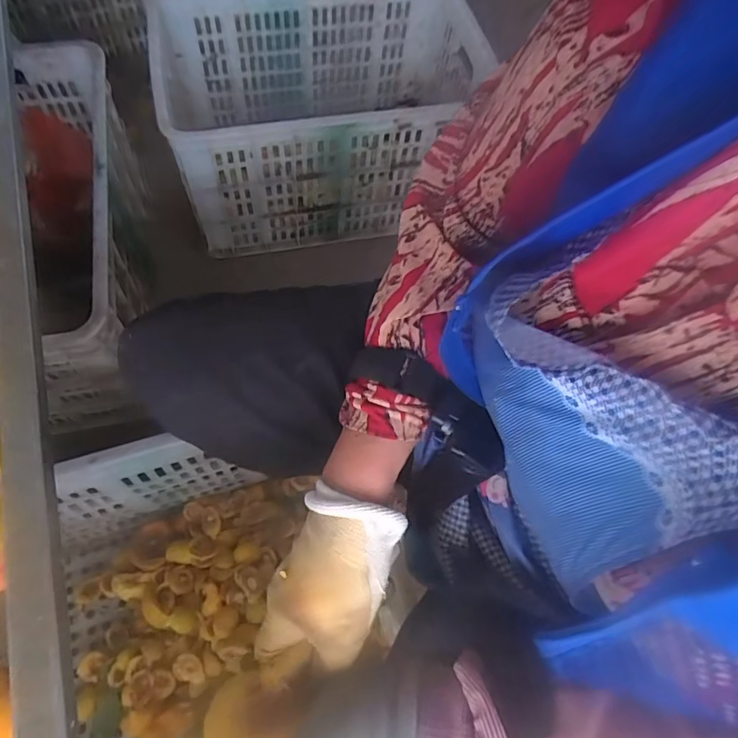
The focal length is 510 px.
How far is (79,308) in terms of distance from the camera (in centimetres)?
73.4

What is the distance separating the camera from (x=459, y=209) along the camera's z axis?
1.015 feet

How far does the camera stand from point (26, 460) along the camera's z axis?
31.6 cm

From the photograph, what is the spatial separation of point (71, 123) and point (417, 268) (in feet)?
2.809

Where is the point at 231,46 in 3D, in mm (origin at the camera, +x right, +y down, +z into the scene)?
(-260, -607, 938)

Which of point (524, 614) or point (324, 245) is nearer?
point (524, 614)

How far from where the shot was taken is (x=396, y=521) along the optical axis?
0.990 feet

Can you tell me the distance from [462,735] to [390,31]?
1.088 m

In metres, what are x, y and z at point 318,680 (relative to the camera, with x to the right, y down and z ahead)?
(-0.029, 0.177, 0.287)

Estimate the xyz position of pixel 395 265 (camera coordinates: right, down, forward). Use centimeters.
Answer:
(1.7, -6.8, 33.3)

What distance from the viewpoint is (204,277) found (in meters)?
0.939

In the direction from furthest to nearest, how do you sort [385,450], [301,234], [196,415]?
[301,234], [196,415], [385,450]

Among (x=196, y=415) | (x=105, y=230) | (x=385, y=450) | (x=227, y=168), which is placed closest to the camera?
(x=385, y=450)

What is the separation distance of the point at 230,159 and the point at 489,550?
0.668 m

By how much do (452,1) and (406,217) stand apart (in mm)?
920

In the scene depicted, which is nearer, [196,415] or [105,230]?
[196,415]

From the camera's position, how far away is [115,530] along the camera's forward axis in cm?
69.2

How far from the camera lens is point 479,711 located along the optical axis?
25.8cm

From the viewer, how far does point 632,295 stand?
20.8cm

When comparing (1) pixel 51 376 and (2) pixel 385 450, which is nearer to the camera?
(2) pixel 385 450

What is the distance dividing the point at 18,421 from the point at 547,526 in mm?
335

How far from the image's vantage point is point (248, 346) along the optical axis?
358mm

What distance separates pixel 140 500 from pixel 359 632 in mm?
413
